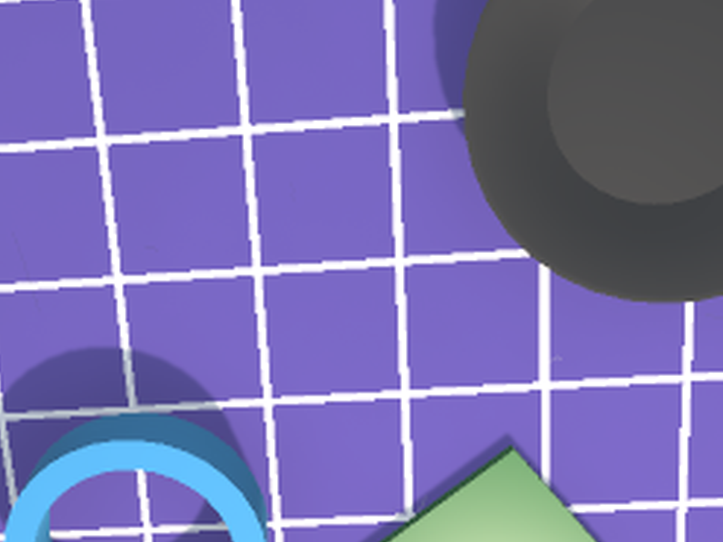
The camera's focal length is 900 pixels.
Question: Is it more than 0.56 meters from the camera to the plate at pixel [689, 80]? (yes/no)
Answer: No

Question: How far apart are the plate at pixel [689, 80] and the spot at [273, 247] in real space, point to point?
Answer: 0.152 meters

Question: Find the depth of the spot at [578, 30].
Answer: 0.313 meters

Question: Could you work out the distance between the spot at [121, 432] and the spot at [341, 168]?
Answer: 0.124 meters

